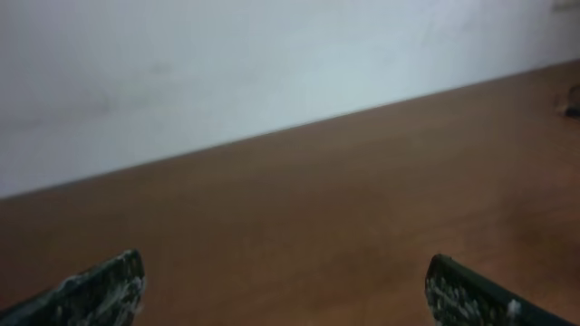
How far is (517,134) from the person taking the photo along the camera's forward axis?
47.2 centimetres

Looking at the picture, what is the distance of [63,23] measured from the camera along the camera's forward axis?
0.47 m

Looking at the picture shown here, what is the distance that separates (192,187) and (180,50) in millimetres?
251

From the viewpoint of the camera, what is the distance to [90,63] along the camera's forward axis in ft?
1.65

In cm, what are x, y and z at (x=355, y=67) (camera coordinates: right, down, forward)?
(13.8, -20.4, 62.2)

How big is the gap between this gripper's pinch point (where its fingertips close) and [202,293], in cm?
24.3

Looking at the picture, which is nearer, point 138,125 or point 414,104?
point 138,125

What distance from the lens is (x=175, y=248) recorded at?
362 millimetres

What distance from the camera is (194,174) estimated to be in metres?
0.52

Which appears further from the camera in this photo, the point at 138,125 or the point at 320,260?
the point at 138,125

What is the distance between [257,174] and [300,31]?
29.1 centimetres

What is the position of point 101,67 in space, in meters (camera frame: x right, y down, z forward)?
(-0.329, -0.168, 0.508)

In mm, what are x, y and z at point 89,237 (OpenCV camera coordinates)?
(-280, 103, 406)

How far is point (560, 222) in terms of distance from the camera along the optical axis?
308mm

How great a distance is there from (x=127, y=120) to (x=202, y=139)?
14.3 cm

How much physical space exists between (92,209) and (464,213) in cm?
53.5

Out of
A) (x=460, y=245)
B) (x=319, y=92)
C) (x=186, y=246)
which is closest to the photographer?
(x=460, y=245)

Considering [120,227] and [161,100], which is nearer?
[120,227]

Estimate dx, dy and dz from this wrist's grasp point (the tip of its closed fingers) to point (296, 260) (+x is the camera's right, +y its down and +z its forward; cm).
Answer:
(0.8, 7.1, 22.3)

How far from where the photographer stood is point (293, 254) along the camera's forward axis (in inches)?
12.84

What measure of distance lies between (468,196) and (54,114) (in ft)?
2.22

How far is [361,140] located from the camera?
1.742ft

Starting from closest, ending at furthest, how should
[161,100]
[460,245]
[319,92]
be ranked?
[460,245] < [161,100] < [319,92]

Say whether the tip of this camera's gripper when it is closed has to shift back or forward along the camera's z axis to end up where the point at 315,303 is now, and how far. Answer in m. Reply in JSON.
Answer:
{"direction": "forward", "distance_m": 0.175}

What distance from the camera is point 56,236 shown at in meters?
0.42

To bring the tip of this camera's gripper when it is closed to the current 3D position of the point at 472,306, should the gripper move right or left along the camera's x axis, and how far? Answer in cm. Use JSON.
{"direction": "right", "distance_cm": 4.7}

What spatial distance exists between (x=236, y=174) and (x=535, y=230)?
0.40 metres
